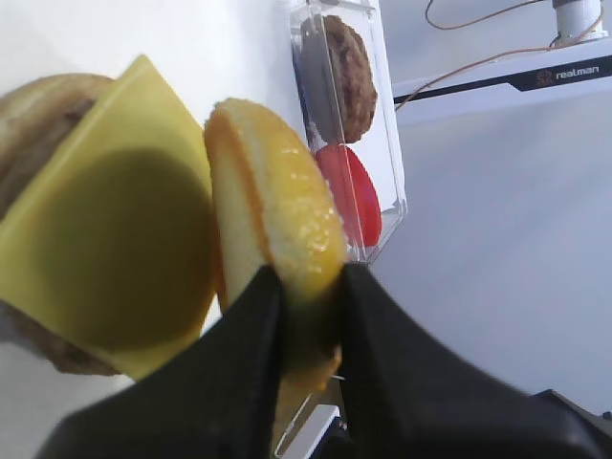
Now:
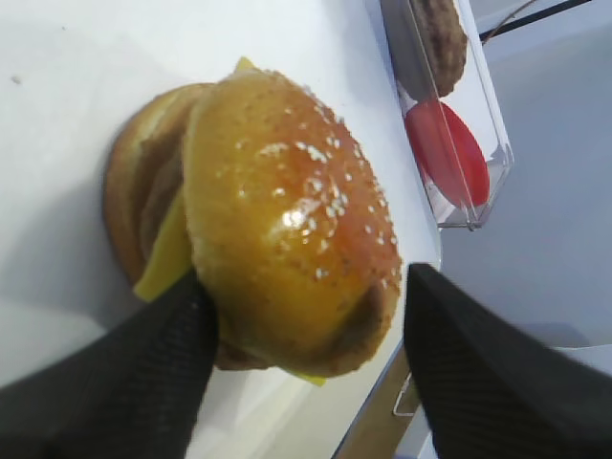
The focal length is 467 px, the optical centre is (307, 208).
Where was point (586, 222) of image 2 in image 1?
[472, 282]
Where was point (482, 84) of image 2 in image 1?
[388, 139]
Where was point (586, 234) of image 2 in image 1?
[471, 294]
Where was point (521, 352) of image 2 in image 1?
on the gripper
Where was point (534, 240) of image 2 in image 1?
[426, 294]
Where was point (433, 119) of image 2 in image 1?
[338, 161]
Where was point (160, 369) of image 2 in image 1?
on the gripper
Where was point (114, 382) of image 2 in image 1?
on the gripper
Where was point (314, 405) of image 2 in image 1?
hidden
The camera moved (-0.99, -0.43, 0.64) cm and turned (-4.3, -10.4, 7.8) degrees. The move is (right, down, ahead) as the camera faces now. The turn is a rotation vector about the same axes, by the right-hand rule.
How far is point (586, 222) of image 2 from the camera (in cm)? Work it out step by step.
In image 1: (472, 282)
Lens distortion: small
With the camera's turn undone = (472, 282) rotated by (4.3, 10.4, -7.8) degrees = (580, 220)
Disparity in x = 580 - 586 = -6 px, too small to triangulate
Estimated depth ≈ 161.1 cm
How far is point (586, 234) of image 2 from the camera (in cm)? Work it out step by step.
In image 1: (471, 294)
Lens distortion: small
With the camera's turn undone = (471, 294) rotated by (4.3, 10.4, -7.8) degrees = (580, 233)
Disparity in x = 580 - 586 = -6 px, too small to triangulate
Estimated depth ≈ 162.9 cm
